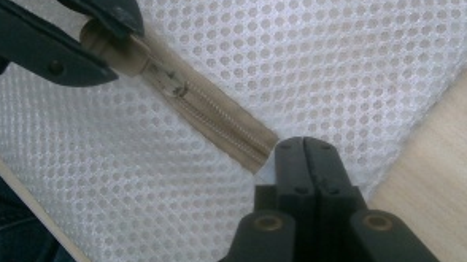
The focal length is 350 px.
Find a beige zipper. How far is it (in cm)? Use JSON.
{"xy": [137, 56], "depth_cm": 9.1}
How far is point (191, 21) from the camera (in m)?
0.116
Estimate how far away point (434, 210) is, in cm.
10.9
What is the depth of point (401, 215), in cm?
11.0
